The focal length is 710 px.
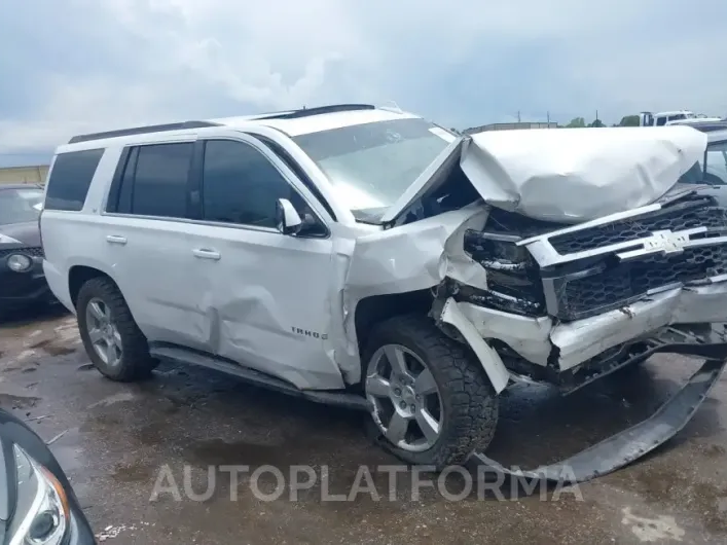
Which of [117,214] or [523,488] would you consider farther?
[117,214]

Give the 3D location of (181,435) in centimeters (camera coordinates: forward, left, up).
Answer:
(446, 113, -102)

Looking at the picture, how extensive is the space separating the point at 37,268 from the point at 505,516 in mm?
6708

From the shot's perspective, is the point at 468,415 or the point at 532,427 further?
the point at 532,427

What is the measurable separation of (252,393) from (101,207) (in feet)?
5.95

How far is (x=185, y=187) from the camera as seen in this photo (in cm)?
466

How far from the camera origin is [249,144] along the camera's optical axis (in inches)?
167

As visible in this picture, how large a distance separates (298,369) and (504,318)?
4.30ft

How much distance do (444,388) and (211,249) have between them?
5.71 ft

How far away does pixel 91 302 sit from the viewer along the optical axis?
220 inches

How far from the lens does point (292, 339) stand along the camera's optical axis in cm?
396

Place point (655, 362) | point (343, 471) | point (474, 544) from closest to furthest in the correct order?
point (474, 544) < point (343, 471) < point (655, 362)

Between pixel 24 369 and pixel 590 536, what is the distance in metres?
5.11

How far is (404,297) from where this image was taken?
12.1 ft

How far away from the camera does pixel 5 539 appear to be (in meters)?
2.00

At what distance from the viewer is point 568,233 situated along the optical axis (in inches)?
128

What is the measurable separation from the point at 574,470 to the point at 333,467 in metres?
1.24

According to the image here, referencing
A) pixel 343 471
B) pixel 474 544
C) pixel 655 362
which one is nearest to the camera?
pixel 474 544

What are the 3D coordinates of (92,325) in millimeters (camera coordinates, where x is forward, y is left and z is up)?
(5710, 2164, -422)

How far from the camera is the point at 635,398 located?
441cm

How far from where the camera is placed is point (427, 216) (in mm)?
3598

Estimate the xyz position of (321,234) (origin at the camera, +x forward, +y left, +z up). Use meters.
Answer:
(3.75, 0.22, 0.20)
